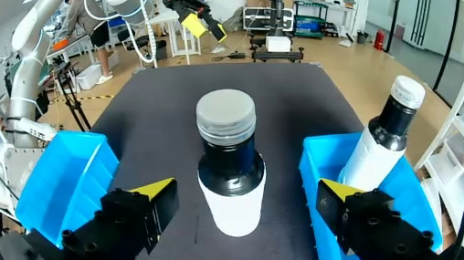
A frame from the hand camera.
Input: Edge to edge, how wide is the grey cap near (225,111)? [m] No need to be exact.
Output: 0.04
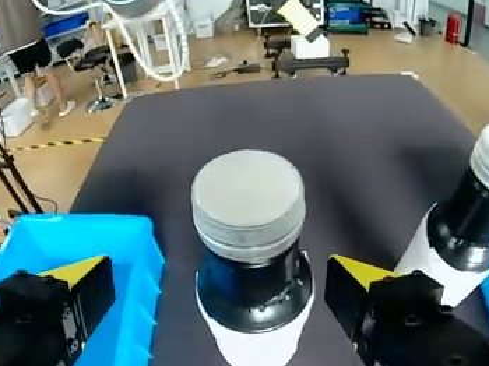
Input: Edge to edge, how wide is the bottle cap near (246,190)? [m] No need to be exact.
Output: 0.04
